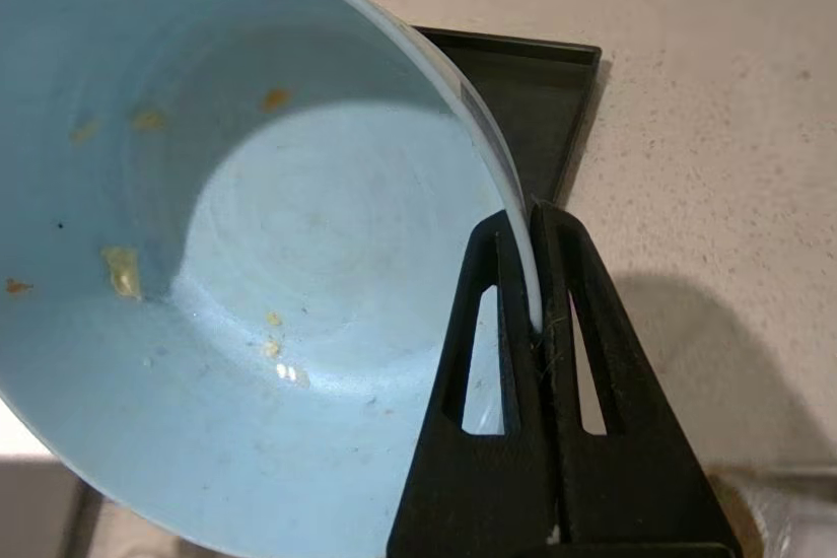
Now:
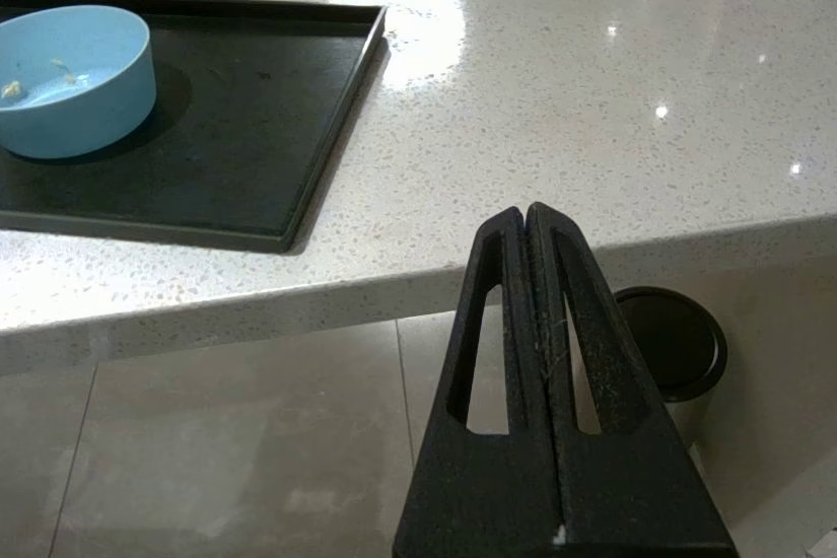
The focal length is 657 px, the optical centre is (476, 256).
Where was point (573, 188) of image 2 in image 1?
[807, 372]
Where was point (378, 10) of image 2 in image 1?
[595, 52]
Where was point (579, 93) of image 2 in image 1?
[835, 205]
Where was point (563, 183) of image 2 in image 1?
[795, 360]
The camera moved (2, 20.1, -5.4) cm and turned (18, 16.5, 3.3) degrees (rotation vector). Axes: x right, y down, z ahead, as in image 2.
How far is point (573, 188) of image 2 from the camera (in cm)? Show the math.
Match in image 1: (807, 372)
Lens distortion: small
Corrected for the turn = (807, 372) rotated by (-18, -16.5, -3.3) degrees = (627, 567)
Disparity in y = 567 − 188 = 379 px
Pixels from centre = 567 − 256 = 311 px
Depth = (focal length × move down − pixels from centre × move ahead) ÷ disparity = (657 × 20.1 − 311 × (-5.4)) ÷ 379 = (13205.7 − (-1679.4)) ÷ 379 = 14885.1 ÷ 379 = 39.3 cm
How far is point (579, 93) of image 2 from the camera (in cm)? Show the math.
Match in image 1: (835, 205)
Lens distortion: small
Corrected for the turn = (835, 205) rotated by (-18, -16.5, -3.3) degrees = (624, 396)
Disparity in y = 396 − 93 = 303 px
Pixels from centre = 396 − 256 = 140 px
Depth = (focal length × move down − pixels from centre × move ahead) ÷ disparity = (657 × 20.1 − 140 × (-5.4)) ÷ 303 = (13205.7 − (-756)) ÷ 303 = 13961.7 ÷ 303 = 46.1 cm
